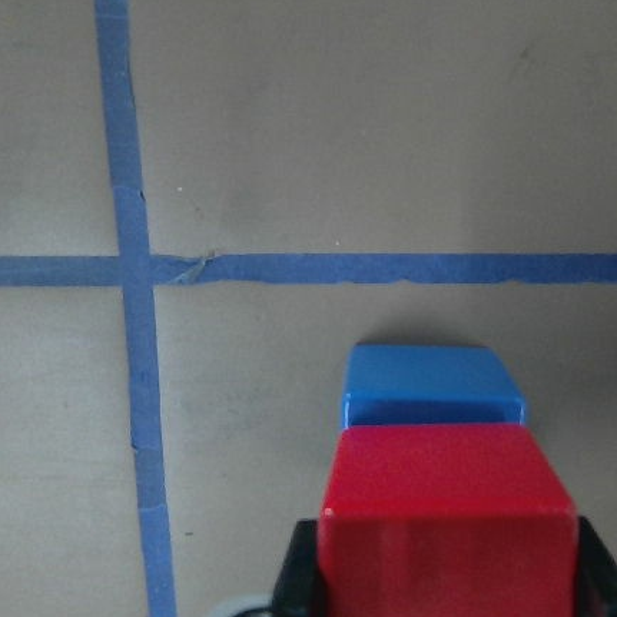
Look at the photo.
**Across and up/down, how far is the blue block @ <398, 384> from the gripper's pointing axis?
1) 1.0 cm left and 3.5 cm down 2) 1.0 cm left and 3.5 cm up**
2) 1.0 cm left and 3.5 cm up

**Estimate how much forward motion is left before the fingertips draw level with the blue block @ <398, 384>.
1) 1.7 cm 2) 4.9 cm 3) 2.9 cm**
3) 2.9 cm

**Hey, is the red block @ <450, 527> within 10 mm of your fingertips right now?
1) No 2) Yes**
1) No

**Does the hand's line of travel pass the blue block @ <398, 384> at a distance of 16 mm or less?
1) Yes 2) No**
2) No

